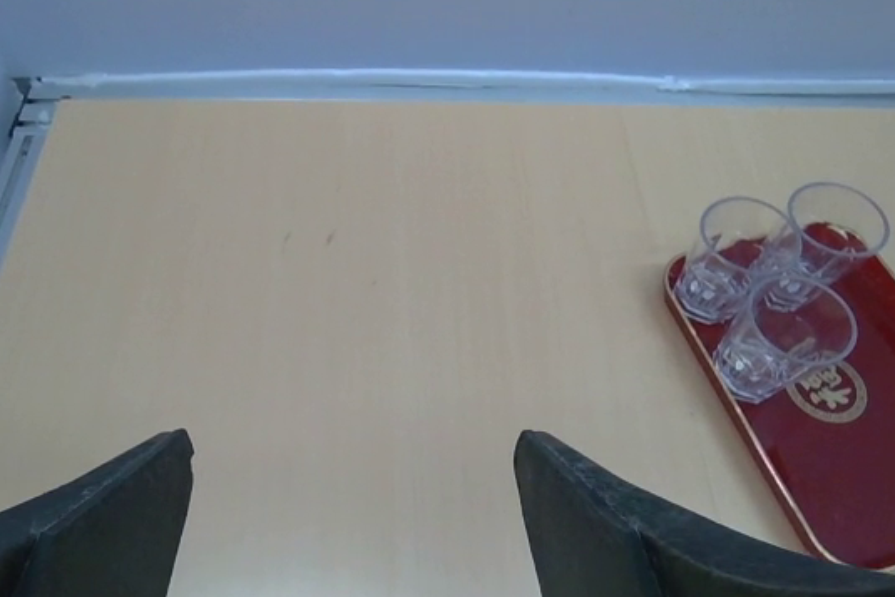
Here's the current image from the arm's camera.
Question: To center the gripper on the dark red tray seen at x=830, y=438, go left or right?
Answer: Right

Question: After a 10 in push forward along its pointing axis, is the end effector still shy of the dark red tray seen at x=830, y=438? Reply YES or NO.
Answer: NO

